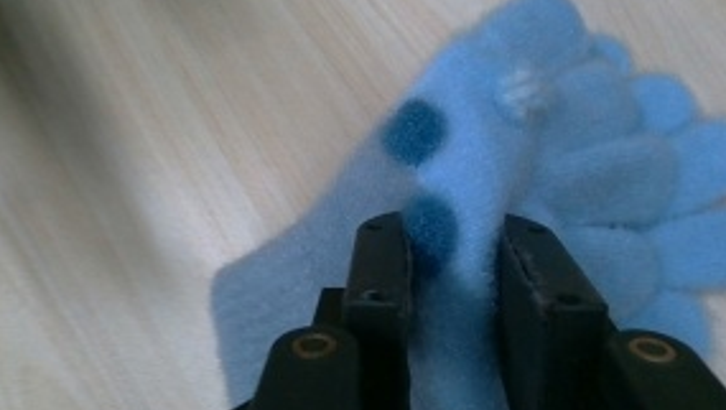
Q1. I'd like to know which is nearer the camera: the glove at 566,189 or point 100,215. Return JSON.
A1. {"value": "glove at 566,189"}

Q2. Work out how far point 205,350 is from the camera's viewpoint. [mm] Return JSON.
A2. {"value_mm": 150}

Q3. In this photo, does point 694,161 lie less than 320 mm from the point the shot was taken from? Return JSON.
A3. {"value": true}

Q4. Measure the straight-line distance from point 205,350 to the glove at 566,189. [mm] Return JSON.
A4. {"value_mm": 102}

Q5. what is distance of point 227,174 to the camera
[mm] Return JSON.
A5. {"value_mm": 160}

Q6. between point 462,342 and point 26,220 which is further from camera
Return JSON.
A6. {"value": "point 26,220"}

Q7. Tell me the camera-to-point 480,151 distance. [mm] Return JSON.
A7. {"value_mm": 94}

